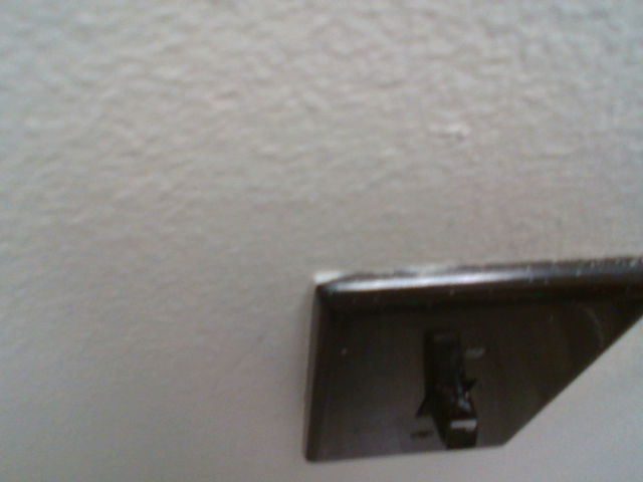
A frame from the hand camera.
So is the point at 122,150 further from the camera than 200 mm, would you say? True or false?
false
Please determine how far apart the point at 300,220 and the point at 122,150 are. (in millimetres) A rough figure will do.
approximately 33 mm
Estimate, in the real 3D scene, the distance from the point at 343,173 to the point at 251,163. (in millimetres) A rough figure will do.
approximately 15 mm
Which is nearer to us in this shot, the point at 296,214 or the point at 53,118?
the point at 53,118
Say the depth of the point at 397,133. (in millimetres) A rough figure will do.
approximately 95 mm
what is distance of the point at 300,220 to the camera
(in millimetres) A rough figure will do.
approximately 109 mm
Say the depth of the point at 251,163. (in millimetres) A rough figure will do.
approximately 97 mm
